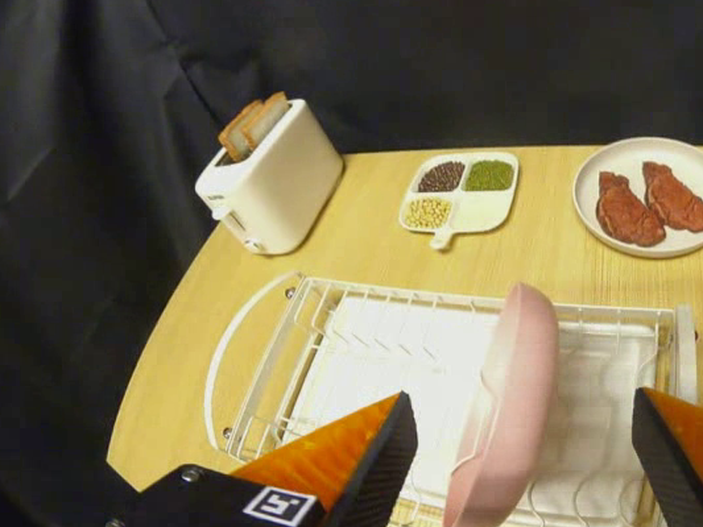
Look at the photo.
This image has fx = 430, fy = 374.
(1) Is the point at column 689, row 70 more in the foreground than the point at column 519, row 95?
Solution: yes
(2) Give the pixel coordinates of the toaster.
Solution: column 271, row 174
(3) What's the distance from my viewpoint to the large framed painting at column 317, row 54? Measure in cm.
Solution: I can't tell, because I don't see any large framed painting.
